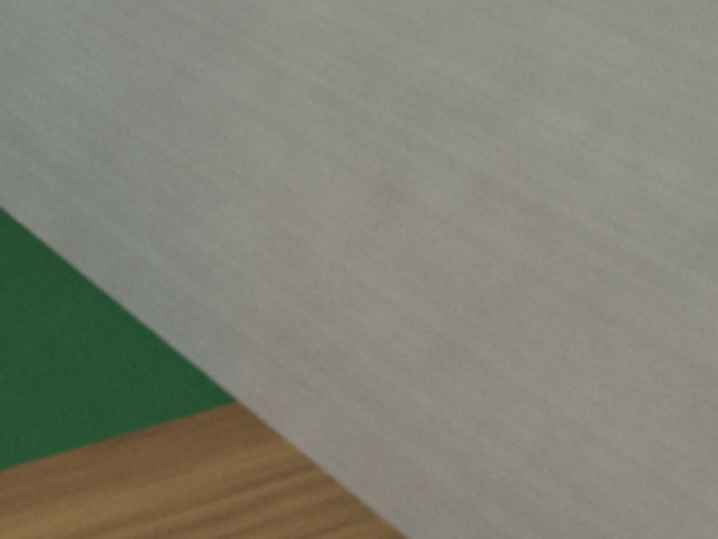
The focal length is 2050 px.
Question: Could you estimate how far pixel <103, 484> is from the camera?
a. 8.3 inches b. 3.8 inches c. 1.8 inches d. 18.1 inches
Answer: d. 18.1 inches

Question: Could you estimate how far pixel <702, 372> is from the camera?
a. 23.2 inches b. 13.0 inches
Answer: b. 13.0 inches

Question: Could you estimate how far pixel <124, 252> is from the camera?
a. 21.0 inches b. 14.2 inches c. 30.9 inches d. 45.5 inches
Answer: a. 21.0 inches

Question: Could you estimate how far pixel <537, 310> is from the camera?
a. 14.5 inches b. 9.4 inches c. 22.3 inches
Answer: a. 14.5 inches

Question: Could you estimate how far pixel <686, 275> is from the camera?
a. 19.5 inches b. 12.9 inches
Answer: b. 12.9 inches

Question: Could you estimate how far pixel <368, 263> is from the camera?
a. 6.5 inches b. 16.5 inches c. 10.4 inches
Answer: b. 16.5 inches

